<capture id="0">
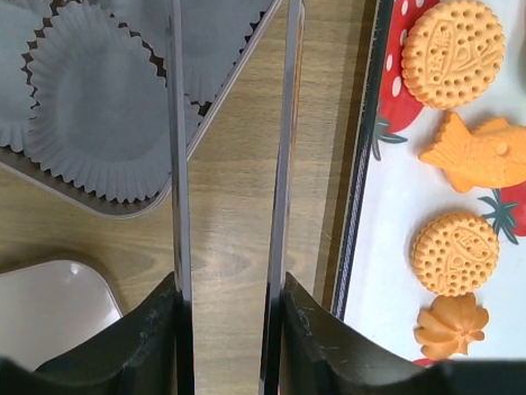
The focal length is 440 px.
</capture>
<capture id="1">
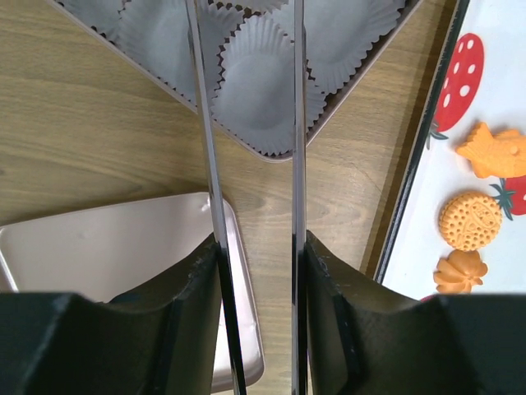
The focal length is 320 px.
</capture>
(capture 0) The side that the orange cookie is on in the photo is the right.
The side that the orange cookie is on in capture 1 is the right.
